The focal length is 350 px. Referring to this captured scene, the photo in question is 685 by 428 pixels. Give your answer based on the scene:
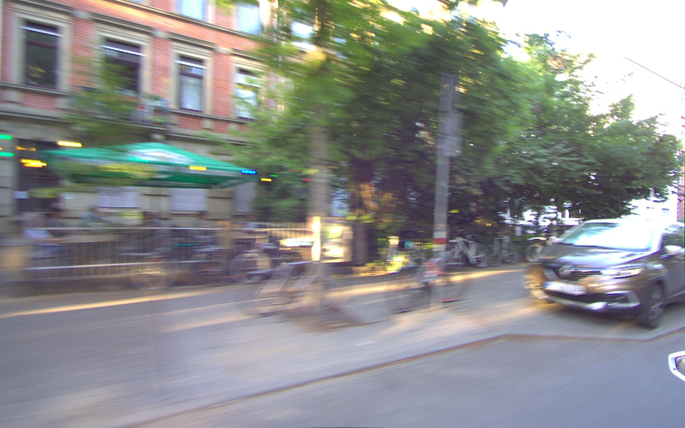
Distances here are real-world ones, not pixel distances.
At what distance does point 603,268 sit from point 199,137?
1288 cm

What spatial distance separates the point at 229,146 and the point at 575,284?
429 inches

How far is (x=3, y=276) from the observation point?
652 cm

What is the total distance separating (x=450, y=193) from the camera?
1157 cm

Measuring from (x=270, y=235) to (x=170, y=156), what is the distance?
2955 mm

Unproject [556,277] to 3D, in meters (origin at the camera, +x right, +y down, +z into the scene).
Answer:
(3.34, 0.92, 5.54)

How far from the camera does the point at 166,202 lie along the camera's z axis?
12833mm

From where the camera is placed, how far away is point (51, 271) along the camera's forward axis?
280 inches

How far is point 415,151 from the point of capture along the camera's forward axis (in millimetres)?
7224

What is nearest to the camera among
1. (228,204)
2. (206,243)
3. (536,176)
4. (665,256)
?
(665,256)

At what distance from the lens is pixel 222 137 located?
12732 millimetres

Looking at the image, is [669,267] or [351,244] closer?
[669,267]

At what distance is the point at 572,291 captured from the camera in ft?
17.4

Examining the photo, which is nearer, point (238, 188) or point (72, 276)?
point (72, 276)

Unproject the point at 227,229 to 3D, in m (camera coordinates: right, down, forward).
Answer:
(-2.42, 0.26, 7.19)

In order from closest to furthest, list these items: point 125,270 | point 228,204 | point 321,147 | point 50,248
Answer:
1. point 321,147
2. point 50,248
3. point 125,270
4. point 228,204

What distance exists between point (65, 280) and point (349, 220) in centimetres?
583

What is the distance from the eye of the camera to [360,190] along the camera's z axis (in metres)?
9.38

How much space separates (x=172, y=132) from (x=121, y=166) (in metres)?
7.56

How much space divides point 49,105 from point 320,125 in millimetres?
10999

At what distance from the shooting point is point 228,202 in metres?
13.9

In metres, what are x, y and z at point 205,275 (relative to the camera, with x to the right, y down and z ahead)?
(-2.71, 1.10, 6.81)

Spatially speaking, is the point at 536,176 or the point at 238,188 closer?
the point at 536,176
